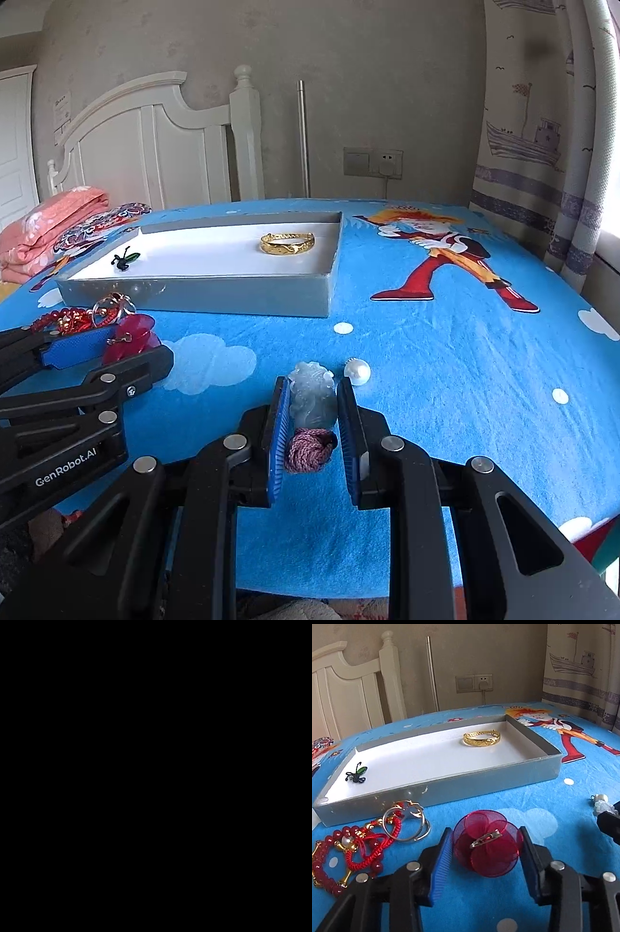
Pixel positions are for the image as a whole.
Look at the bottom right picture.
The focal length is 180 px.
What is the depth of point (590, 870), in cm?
10.9
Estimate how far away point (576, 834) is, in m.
0.137
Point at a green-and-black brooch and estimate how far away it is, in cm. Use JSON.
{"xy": [355, 774], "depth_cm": 21.9}
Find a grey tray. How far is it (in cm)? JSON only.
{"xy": [457, 786], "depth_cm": 16.9}
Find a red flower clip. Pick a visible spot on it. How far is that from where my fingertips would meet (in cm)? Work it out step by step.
Where the fingertips would meet: pixel (485, 835), depth ≈ 13.1 cm
Red flower clip: pixel (487, 847), depth ≈ 10.2 cm
Forward = object depth - fingertip depth = 10.2 - 13.1 = -2.9 cm
Right of the fingertips ≈ 0.1 cm
Down from the fingertips ≈ 0.0 cm
Distance = sqrt(forward^2 + right^2 + down^2) = sqrt((-2.9)^2 + 0.1^2 + 0.0^2) = 2.9 cm
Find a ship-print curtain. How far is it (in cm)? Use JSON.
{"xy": [587, 664], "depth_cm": 43.5}
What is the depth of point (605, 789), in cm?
18.1
